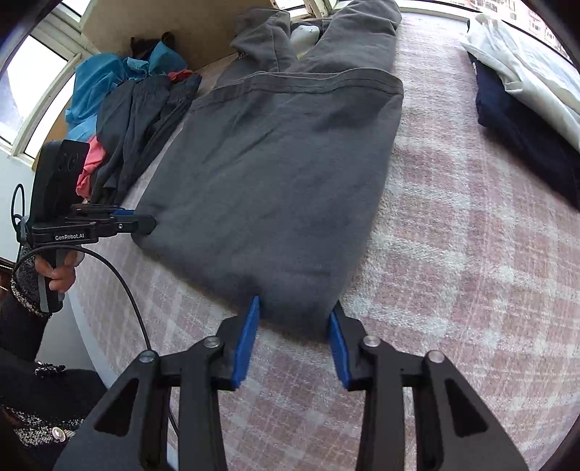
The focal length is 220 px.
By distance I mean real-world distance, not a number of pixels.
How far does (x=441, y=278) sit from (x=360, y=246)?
5.3 centimetres

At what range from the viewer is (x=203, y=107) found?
21.0 cm

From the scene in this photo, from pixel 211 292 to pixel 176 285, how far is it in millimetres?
48

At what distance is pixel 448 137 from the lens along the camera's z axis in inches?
4.87

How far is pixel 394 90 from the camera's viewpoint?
0.423 feet

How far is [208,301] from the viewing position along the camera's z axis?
168 mm

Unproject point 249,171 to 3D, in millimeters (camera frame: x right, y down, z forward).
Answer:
(-33, -56, 169)

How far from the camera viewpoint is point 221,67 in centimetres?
31.2

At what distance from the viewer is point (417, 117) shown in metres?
0.14

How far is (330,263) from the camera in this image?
0.413ft

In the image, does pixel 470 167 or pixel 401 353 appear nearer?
pixel 401 353

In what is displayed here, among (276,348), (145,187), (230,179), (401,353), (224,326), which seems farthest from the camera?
(145,187)

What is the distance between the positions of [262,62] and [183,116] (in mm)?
166

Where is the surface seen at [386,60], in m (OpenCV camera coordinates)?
(0.097, -0.184, 0.155)

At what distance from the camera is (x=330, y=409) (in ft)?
0.36

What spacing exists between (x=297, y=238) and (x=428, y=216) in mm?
84

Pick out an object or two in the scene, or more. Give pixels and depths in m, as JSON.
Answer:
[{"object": "pink checked bedcover", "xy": [471, 253], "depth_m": 0.101}]

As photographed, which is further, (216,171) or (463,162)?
(216,171)
